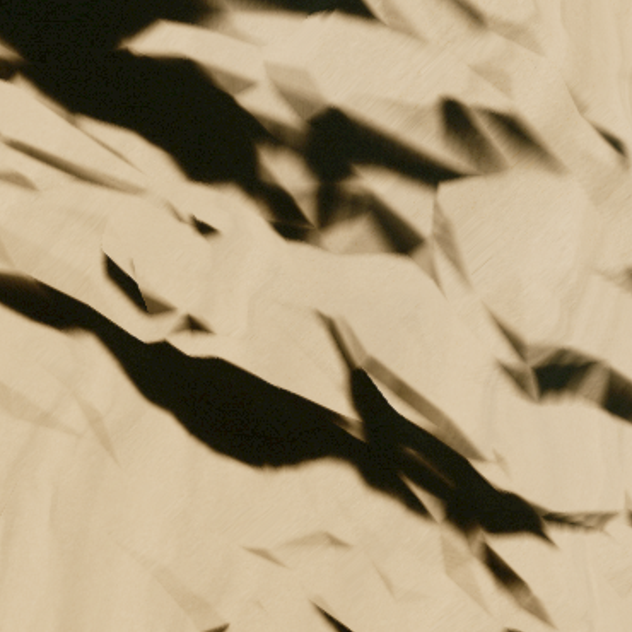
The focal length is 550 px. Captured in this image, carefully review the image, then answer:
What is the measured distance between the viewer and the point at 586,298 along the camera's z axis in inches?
284

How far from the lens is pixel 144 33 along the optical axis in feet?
23.0

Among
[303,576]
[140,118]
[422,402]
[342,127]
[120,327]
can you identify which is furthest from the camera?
[303,576]

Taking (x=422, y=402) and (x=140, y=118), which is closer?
(x=422, y=402)

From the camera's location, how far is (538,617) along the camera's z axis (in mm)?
8339

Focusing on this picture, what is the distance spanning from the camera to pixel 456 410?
715 centimetres

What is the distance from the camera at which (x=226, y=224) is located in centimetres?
785

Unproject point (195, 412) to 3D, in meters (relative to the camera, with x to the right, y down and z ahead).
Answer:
(-2.03, 1.57, 9.45)

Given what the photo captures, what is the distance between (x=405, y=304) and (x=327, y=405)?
186 centimetres

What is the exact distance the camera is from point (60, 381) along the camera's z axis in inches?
359

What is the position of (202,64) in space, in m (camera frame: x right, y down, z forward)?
(-1.51, -3.37, 6.95)

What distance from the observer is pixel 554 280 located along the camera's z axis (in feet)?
22.9

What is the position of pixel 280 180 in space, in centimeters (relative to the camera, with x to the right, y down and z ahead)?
(-49, -194, 753)

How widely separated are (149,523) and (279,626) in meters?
2.59

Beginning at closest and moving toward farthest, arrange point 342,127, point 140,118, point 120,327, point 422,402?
point 342,127
point 422,402
point 140,118
point 120,327

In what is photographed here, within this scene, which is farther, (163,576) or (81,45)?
(163,576)

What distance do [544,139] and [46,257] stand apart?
288 inches

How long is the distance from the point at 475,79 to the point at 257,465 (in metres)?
6.67

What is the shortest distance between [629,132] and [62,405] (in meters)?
9.21

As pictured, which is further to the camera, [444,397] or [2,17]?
[2,17]

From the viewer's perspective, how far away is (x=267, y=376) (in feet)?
25.5

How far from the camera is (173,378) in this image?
30.2ft

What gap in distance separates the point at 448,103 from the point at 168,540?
25.8ft
